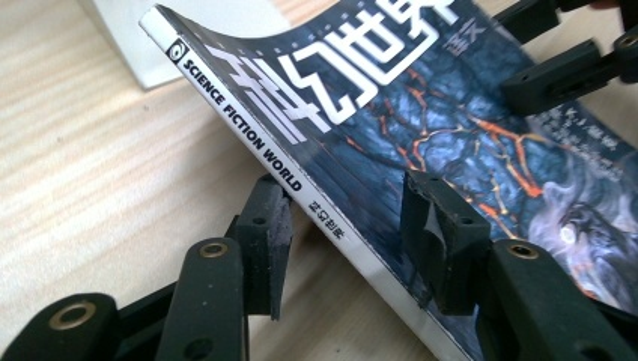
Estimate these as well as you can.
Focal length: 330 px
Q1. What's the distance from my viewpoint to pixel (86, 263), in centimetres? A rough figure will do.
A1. around 10 centimetres

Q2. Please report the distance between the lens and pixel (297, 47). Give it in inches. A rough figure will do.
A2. around 6 inches

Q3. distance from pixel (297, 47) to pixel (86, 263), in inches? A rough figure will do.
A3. around 5 inches

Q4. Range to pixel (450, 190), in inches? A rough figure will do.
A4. around 3 inches

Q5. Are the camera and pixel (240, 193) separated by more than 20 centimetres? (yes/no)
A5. no

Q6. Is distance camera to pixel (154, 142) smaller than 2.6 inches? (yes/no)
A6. no

